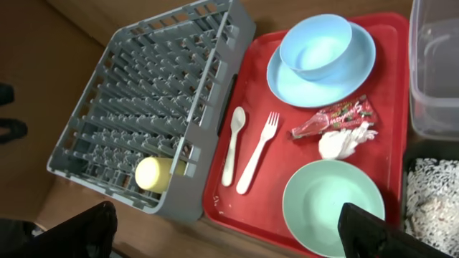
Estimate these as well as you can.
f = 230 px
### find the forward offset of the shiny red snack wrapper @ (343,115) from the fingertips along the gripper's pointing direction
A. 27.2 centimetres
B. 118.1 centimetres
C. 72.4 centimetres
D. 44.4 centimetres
A

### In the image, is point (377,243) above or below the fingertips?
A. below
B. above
A

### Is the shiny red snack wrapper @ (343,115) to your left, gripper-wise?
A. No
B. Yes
A

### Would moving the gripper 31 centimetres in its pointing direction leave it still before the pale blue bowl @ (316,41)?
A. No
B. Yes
B

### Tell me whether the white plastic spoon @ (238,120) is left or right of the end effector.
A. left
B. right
B

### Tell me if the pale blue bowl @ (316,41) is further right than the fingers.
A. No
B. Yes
B

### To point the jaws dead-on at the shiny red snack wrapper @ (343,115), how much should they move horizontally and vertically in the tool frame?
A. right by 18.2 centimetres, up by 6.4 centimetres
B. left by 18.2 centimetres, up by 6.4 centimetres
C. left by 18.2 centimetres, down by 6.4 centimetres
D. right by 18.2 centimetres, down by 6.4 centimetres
D

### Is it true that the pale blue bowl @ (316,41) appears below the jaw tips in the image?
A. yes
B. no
B

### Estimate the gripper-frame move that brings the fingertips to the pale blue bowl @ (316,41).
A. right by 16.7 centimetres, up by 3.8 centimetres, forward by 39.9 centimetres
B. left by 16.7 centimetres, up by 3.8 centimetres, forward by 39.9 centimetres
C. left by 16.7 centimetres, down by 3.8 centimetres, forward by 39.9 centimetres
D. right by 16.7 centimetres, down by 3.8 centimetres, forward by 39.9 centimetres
A

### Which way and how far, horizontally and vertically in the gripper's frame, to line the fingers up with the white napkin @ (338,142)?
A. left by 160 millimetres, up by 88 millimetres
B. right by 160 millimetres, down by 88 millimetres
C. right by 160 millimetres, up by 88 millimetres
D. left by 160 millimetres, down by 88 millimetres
B

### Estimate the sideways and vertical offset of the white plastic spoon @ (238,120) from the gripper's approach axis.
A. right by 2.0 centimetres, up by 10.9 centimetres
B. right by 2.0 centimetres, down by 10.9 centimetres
B

